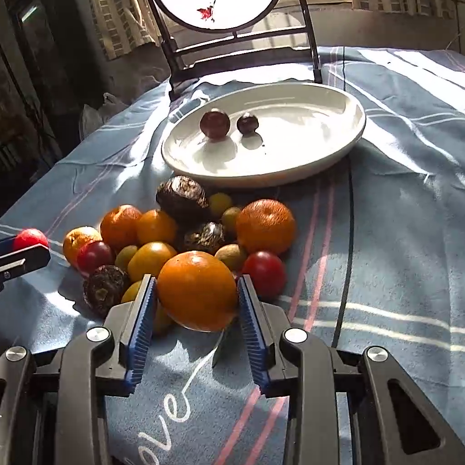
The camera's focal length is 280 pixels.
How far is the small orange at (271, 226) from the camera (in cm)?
20.5
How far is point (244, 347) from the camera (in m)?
0.155
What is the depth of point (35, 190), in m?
0.469
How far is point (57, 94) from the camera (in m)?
1.662
